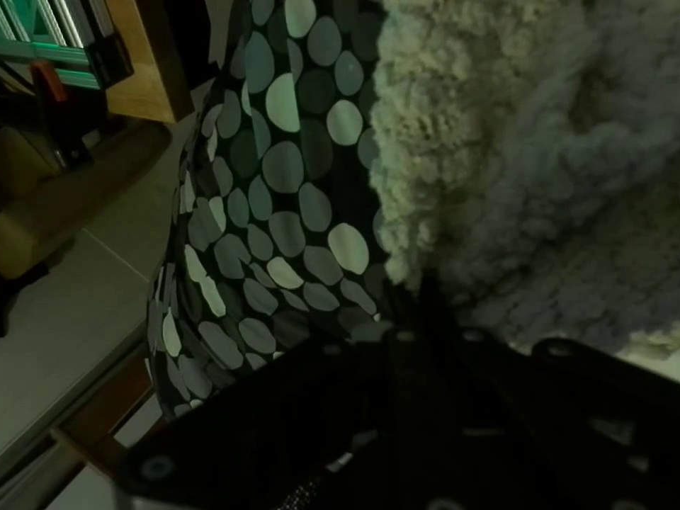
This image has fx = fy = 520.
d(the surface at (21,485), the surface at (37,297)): 681 mm
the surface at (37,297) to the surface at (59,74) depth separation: 1432 mm
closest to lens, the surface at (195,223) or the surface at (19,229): the surface at (195,223)
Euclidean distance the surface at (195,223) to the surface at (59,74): 191 mm
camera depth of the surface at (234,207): 492 mm
